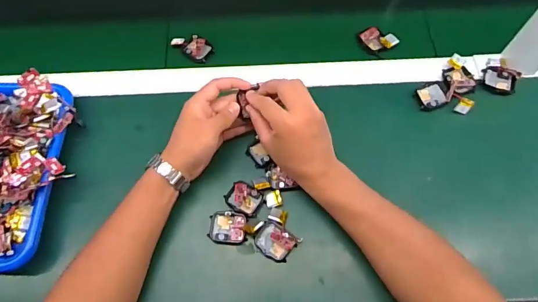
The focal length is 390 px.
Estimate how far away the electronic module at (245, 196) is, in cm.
49.1
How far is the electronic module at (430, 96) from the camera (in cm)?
55.0
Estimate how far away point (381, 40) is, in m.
0.585
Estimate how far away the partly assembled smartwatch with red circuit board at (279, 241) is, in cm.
47.3
